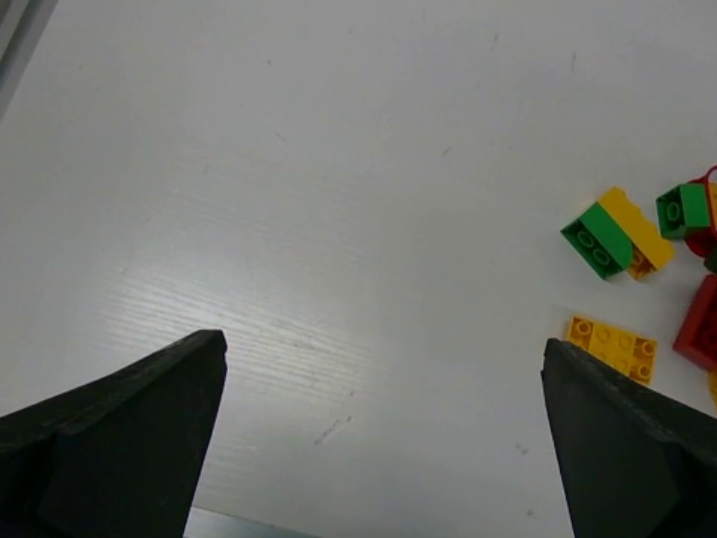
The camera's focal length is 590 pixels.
> Not the pixel distance, the real one: how far is the spot at column 470, row 516 from the spot at column 249, row 122? (Unit: m) No need to be exact. Number only.
0.30
> Estimate the distance that separates the spot at column 538, row 131 and the spot at column 472, row 129. (Unit: m) No need to be exact. Number only.
0.05
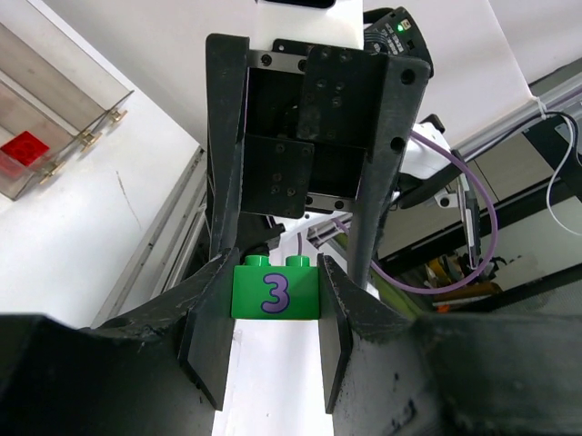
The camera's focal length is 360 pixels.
> Not the pixel distance, the real one: how far is the spot at column 416, row 138 from the spot at column 406, row 73? (Unit: m) No need to be exact. Number only.
0.27
> Estimate the distance that separates the spot at column 260, row 103 and the spot at column 435, row 67. (Unit: m) No need to be exact. Number only.
0.58
